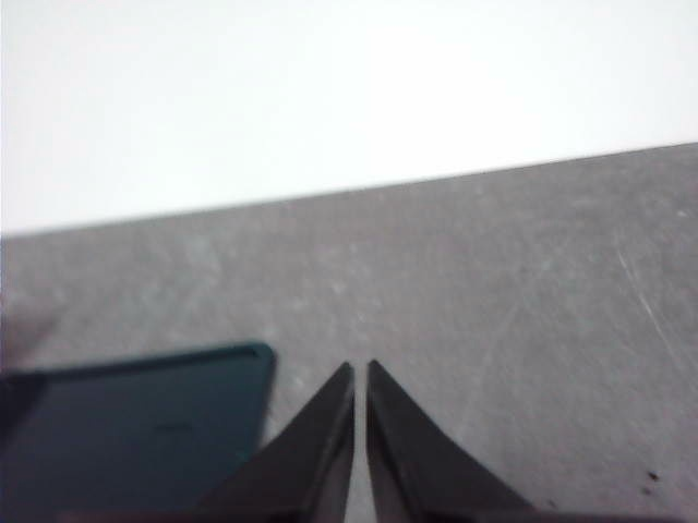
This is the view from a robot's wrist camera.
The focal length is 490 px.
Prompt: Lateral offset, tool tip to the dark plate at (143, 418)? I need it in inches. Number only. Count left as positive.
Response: 6.4

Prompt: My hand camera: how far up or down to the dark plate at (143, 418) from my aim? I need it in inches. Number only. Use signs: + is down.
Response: 7.0

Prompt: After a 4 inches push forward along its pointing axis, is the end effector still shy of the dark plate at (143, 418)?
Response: Yes

